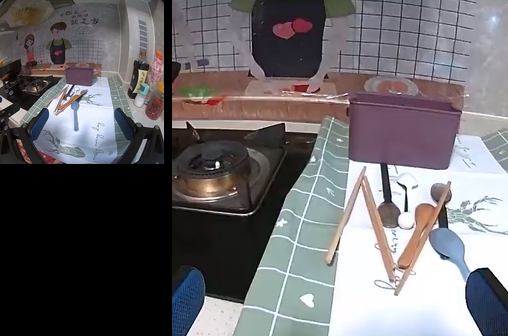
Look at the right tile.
What's the front-to-back distance from the green-and-white cloth near 283,289 to the white spoon near 406,188, relative to the camera (metres)? Round it. Tell me briefly.

Looks like 0.19 m.

What's the front-to-back distance from the gas hob near 208,173 to the purple holder box near 403,136, relative to the camera (metres)? Round it. Tell me briefly.

Looks like 0.09 m.

What's the front-to-back distance from point 474,293 to point 314,37, relative to the camera (metres)? Round it. Tell me briefly.

Looks like 0.51 m.

What's the front-to-back distance from point 193,255 to point 183,143, relative to the camera (metres)? Round it. Tell me briefly.

Looks like 0.26 m.

